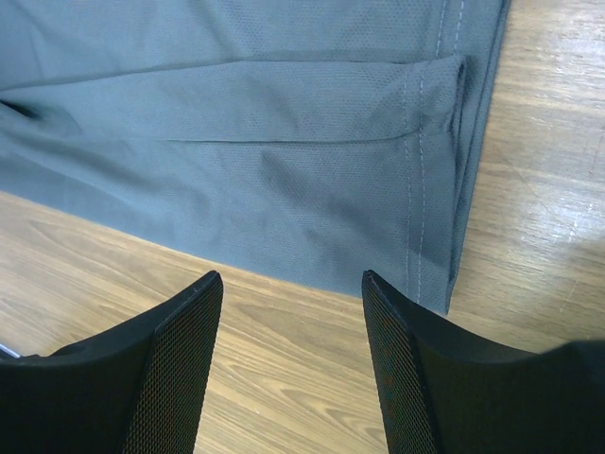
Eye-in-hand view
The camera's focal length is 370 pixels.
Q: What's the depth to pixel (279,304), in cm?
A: 23.6 cm
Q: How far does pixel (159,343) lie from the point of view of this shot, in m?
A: 0.085 m
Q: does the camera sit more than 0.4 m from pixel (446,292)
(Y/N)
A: N
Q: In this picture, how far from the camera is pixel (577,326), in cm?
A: 16.2 cm
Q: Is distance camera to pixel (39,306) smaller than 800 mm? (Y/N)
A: Y
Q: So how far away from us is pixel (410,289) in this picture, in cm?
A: 18.2 cm
